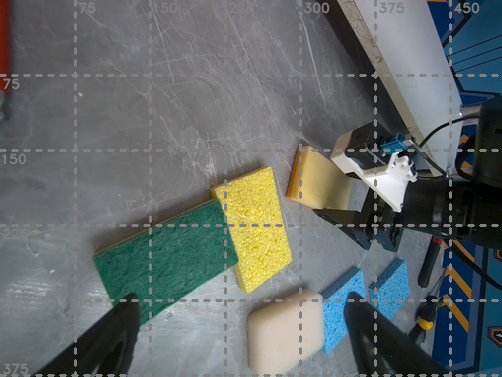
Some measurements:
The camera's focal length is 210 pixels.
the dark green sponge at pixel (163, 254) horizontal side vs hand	Left
